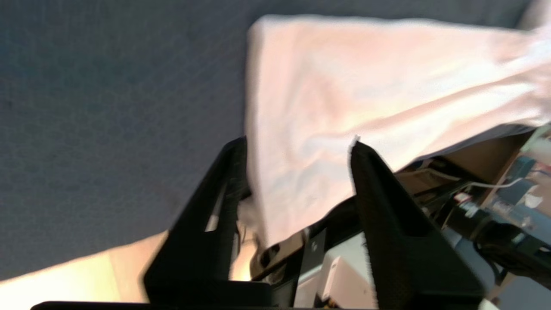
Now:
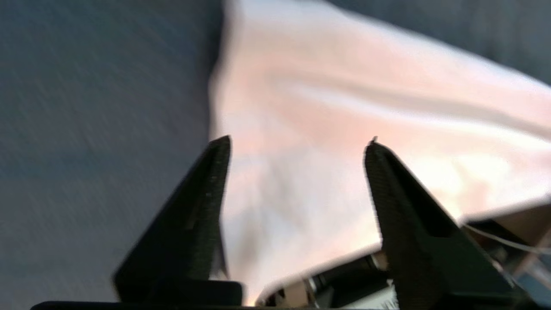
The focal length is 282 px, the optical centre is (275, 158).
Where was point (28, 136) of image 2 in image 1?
[46, 40]
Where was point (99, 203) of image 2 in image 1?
[115, 119]
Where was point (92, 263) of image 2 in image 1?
[111, 185]
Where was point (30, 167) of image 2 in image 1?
[50, 76]
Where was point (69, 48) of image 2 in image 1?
out of view
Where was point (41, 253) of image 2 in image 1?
[65, 172]
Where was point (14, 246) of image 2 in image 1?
[40, 162]
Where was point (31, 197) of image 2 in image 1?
[53, 109]
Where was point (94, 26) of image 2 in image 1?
out of view
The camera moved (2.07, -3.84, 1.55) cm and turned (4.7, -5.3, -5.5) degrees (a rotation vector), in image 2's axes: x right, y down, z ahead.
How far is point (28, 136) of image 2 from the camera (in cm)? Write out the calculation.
Same point in image 1: (46, 40)
Lens distortion: small
Corrected for the turn = (46, 40) rotated by (-4.7, 5.3, 5.5) degrees = (102, 55)
Parallax in y = 55 - 136 = -81 px
Pixels from centre = 55 - 158 = -103 px
Depth = (focal length × move down - pixels from centre × move ahead) / parallax = (282 × (-3.84) - (-103) × 1.55) / (-81) = (-1082.88 - (-159.65)) / (-81) = -923.23 / (-81) = 11.4 cm
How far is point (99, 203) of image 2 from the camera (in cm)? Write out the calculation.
Same point in image 1: (115, 119)
Lens distortion: small
Corrected for the turn = (115, 119) rotated by (-4.7, 5.3, 5.5) degrees = (152, 130)
Parallax in y = 130 - 203 = -73 px
Pixels from centre = 130 - 158 = -28 px
Depth = (focal length × move down - pixels from centre × move ahead) / parallax = (282 × (-3.84) - (-28) × 1.55) / (-73) = (-1082.88 - (-43.4)) / (-73) = -1039.48 / (-73) = 14.2 cm
